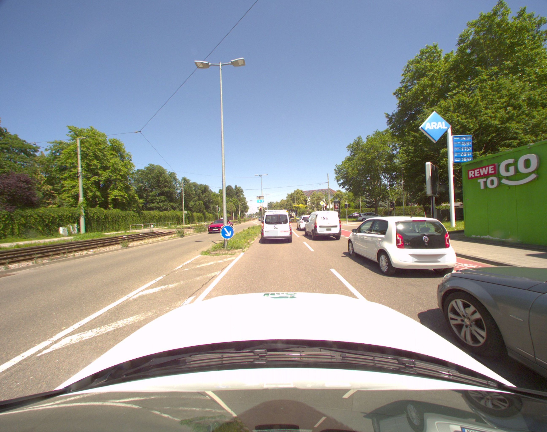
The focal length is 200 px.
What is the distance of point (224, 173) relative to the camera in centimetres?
933

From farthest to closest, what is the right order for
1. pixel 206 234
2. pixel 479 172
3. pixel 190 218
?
pixel 190 218 > pixel 206 234 > pixel 479 172

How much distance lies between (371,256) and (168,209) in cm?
4965

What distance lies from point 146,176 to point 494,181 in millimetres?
57585

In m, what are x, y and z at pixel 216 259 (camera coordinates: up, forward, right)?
(-1.59, 7.42, -2.22)

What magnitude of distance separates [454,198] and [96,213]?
1400 inches

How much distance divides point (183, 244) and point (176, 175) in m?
42.9

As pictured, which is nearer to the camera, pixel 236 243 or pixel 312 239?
pixel 236 243

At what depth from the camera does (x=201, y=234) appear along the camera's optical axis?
19507mm

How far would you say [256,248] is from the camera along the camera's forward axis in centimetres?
970

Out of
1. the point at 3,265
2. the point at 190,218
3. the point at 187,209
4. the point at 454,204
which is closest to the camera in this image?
the point at 3,265

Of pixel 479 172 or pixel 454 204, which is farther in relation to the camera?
pixel 454 204

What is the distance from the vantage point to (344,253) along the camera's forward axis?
7940mm

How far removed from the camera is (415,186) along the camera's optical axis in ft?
75.0

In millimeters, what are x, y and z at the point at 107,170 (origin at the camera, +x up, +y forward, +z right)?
(6411, 30103, -25017)

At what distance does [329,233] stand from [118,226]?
29949 millimetres

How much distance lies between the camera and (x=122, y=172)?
94.3 feet

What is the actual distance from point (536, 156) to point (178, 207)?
5479 cm

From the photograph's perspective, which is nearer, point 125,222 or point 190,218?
point 125,222

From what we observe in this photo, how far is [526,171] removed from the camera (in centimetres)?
774

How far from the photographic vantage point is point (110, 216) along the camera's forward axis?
26.8m

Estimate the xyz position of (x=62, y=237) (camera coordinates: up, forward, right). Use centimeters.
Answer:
(-223, 2003, -2102)

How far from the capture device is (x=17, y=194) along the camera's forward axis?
56.4ft
